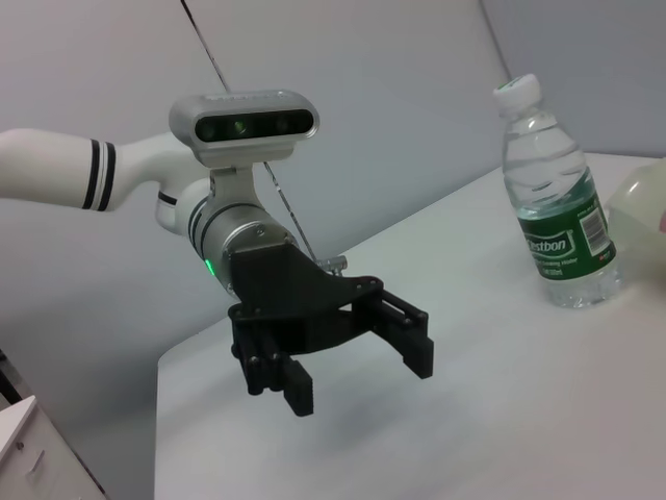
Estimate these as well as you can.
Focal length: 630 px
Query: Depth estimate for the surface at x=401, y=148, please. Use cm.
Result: It's roughly 90.2 centimetres from the lens.
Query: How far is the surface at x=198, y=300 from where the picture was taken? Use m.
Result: Around 0.885 metres.
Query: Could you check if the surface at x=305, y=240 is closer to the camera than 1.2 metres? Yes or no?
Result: yes
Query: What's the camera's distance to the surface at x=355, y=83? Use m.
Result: 0.859 metres or so.
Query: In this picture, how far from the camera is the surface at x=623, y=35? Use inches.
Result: The depth is 25.7 inches.
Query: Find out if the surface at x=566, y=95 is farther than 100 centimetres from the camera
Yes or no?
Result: no
